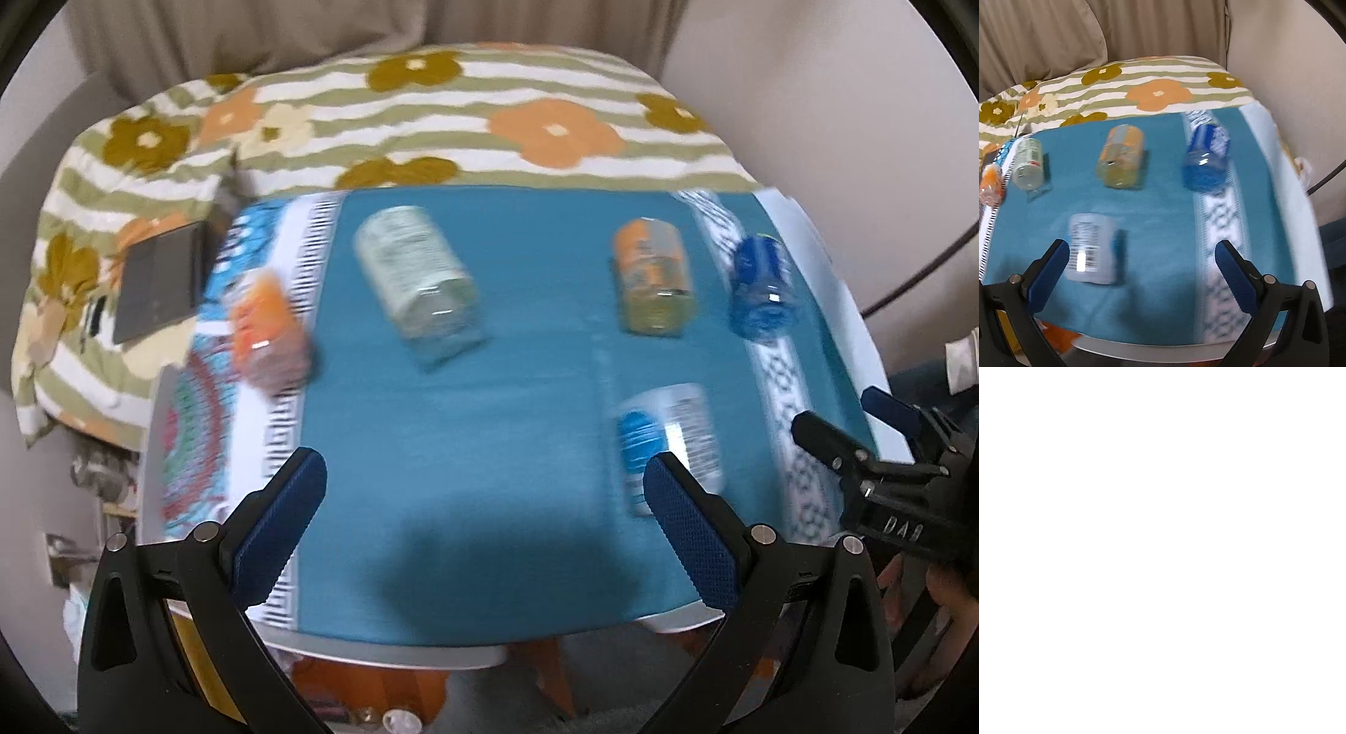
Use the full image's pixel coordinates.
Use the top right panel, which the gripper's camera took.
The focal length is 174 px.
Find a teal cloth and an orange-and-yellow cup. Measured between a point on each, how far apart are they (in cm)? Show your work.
Teal cloth: pixel (1157, 214), depth ≈ 23.8 cm
Orange-and-yellow cup: pixel (1120, 161), depth ≈ 22.0 cm
Difference across the image ≈ 8.6 cm
Depth difference = 23.8 − 22.0 = 1.8 cm
Total distance = √(difference across the image² + depth difference²) = √(8.6² + 1.8²) = 8.8 cm
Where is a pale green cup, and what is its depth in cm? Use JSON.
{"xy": [1029, 163], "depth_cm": 25.2}
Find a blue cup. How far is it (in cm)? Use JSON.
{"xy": [1207, 158], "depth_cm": 20.0}
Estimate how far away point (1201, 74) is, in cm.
75.9
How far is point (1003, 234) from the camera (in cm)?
25.4
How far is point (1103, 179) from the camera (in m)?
0.250
